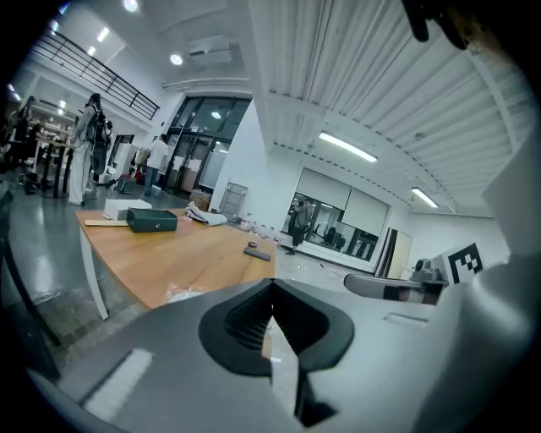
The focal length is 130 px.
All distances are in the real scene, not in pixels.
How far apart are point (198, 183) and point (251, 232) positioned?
2.629 m

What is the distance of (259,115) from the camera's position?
2.009 m

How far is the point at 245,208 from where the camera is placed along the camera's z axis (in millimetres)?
3663

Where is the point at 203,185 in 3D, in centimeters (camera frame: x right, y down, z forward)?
(-229.9, -105.3, 405.4)

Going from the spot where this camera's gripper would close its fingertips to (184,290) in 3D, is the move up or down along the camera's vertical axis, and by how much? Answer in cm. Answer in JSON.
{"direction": "down", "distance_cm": 16.1}

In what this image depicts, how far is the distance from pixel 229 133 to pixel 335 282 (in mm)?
5473

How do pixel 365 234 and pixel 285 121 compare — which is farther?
pixel 365 234

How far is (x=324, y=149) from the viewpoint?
2.851 meters

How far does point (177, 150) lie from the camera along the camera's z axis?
4039mm

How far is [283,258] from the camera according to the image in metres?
2.910

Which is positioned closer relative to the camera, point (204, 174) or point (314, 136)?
point (314, 136)

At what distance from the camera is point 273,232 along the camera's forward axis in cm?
352.3

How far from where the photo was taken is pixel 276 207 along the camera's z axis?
3.660 metres

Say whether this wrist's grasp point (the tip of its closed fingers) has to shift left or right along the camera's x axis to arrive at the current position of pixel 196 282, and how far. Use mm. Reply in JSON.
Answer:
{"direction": "left", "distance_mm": 244}

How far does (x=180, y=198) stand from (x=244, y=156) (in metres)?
2.763

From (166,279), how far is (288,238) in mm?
3362

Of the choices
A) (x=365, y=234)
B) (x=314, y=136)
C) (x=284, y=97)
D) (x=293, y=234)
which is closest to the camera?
(x=284, y=97)

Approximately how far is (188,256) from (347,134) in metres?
2.845

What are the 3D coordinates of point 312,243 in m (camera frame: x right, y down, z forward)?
(1.293, 0.828, 3.736)

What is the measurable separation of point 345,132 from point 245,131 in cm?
297.4

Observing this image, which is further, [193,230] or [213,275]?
[193,230]

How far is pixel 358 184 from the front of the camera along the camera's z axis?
353.0 centimetres

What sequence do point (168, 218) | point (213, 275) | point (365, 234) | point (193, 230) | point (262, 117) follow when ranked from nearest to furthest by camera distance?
point (213, 275)
point (168, 218)
point (193, 230)
point (262, 117)
point (365, 234)

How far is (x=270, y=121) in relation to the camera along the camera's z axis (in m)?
2.280

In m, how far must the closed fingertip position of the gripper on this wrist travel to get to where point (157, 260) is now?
0.483

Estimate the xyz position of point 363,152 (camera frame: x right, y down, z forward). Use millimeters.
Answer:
(1646, -1113, 1803)

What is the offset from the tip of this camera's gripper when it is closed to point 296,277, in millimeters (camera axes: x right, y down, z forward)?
(468, 1065, 2040)
